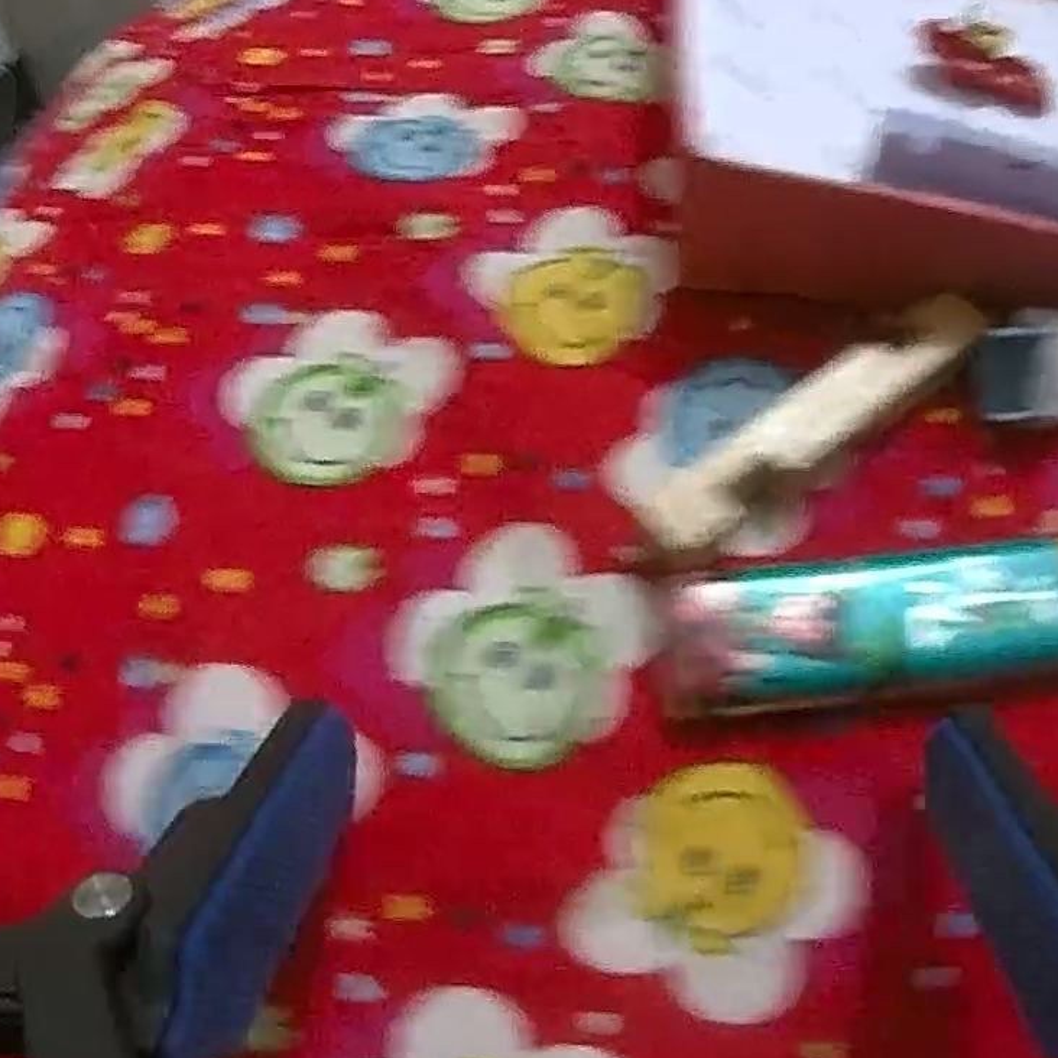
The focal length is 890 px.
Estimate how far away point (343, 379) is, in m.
0.158
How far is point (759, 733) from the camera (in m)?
0.131
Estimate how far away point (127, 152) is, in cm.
19.3
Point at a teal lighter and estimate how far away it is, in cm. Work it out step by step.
Location: (795, 636)
Edges: (894, 555), (910, 692)
Span in pixels = sqrt((910 - 894)^2 + (692 - 555)^2) = 138 px
Actual span ≈ 2.1 cm
Distance from the camera = focal length * actual span / span in pixels = 890 * 2.1 / 138 = 13.5 cm
